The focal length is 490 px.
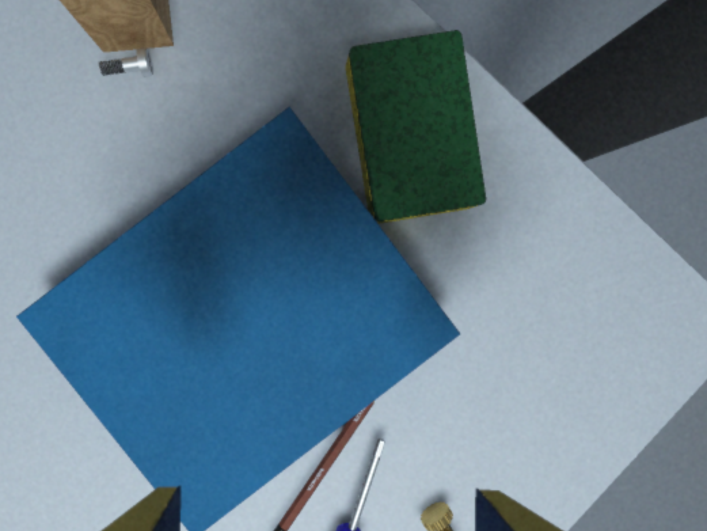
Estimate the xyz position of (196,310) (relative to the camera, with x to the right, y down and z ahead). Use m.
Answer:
(-0.082, 0.024, 0.248)

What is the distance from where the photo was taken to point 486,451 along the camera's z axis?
315 mm

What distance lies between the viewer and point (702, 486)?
1.213 metres

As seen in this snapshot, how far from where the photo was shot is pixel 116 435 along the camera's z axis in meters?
0.242

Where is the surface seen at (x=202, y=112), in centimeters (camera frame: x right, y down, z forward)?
(-9.1, -9.2, 29.3)

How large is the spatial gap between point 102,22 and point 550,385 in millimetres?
332

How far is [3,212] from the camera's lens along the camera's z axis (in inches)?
10.88

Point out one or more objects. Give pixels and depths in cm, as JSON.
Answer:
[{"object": "sponge", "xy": [415, 126], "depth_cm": 28.5}, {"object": "bolt", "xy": [440, 522], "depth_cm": 29.1}, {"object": "pencil", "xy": [318, 475], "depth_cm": 29.3}, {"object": "box", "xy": [239, 322], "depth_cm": 25.1}]

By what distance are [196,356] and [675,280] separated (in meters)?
0.296

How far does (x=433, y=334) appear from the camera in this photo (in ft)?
0.869

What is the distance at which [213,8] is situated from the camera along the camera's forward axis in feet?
0.967

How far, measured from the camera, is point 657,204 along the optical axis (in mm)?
1203

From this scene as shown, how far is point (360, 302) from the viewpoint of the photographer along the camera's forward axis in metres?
0.260

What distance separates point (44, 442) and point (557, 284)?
1.083 ft
